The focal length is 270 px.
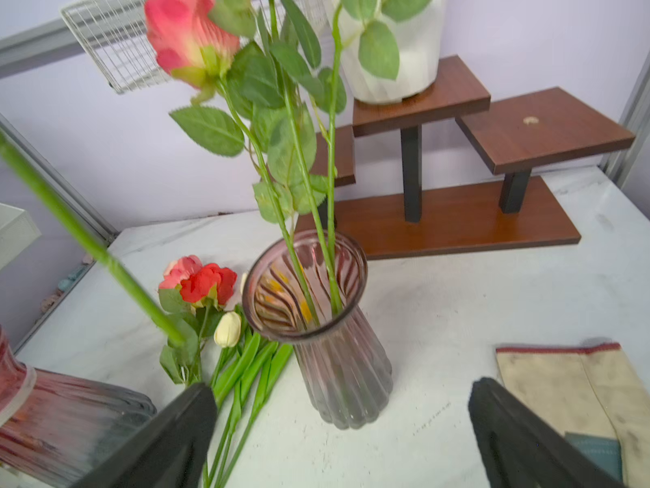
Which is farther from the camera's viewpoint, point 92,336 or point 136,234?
point 136,234

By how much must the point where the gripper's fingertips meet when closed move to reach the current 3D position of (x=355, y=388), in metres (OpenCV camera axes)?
(0.024, 0.080, 0.167)

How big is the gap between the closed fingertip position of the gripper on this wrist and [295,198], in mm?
164

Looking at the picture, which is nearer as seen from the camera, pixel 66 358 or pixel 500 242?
pixel 500 242

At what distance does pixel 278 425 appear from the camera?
1.142 ft

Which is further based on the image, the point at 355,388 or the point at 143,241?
the point at 143,241

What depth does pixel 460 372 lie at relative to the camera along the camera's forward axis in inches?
12.94

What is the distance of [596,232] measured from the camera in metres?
0.398

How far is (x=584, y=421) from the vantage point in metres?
0.260

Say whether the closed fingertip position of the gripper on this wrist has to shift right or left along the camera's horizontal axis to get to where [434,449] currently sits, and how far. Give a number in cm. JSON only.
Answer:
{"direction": "right", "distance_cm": 11.2}

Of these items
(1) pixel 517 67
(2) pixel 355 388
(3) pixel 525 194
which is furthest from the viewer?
(3) pixel 525 194

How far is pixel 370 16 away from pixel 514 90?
354mm

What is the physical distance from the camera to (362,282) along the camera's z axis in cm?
18.9

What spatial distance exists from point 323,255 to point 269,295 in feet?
0.172

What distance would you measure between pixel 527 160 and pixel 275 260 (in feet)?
1.014

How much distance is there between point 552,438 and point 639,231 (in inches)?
20.62

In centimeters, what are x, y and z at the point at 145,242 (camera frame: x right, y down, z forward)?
(-44.7, -0.4, 71.0)

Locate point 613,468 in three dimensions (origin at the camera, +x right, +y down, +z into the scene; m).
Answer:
(0.261, 0.189, 0.236)

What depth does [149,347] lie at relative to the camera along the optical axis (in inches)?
19.13

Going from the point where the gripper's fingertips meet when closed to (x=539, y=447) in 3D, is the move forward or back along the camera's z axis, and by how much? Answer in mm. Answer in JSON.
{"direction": "back", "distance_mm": 34}

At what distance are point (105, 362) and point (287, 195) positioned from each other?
48.6cm

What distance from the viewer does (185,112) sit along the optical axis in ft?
0.666

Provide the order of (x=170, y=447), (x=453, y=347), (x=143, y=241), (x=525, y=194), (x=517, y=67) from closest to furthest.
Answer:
(x=170, y=447)
(x=453, y=347)
(x=517, y=67)
(x=525, y=194)
(x=143, y=241)

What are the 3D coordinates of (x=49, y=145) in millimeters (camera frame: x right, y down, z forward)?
(-620, -207, 647)

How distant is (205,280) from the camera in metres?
0.463

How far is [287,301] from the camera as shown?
0.237 metres

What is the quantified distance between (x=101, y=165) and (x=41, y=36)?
0.247 meters
